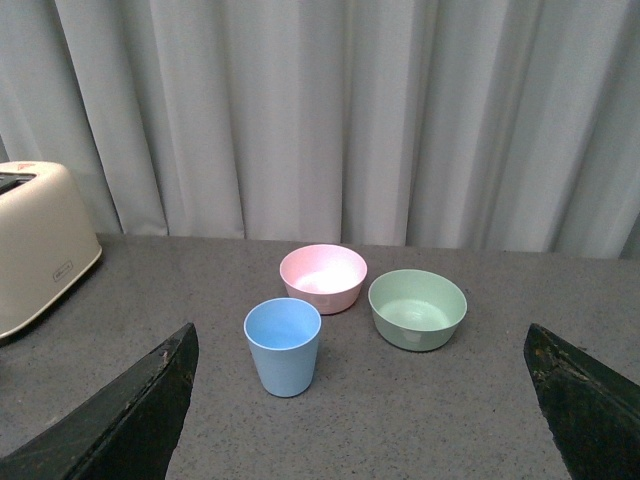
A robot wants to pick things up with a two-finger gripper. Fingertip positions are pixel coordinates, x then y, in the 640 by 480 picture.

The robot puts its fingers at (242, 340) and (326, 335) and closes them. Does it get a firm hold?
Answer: Yes

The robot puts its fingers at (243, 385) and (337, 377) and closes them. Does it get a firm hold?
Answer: No

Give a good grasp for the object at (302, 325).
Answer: [[241, 347], [327, 339]]

